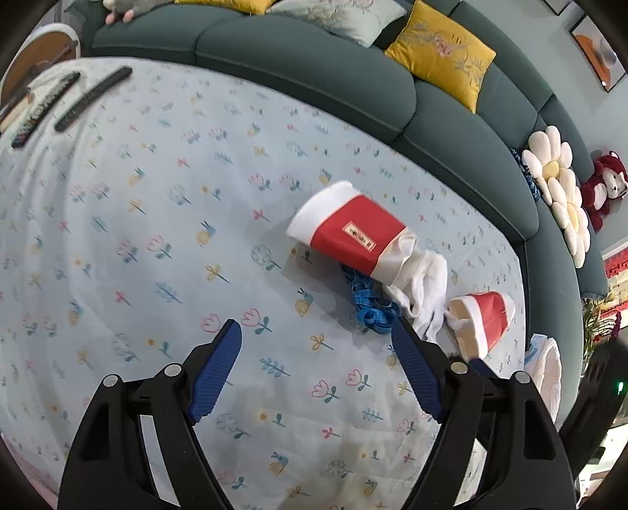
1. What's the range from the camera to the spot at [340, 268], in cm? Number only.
21.2
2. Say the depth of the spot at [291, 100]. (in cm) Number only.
28.9
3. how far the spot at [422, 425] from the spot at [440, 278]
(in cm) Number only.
15.3
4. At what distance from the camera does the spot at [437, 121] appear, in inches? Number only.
22.7
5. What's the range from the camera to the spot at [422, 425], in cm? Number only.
18.2
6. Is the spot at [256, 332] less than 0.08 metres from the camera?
No
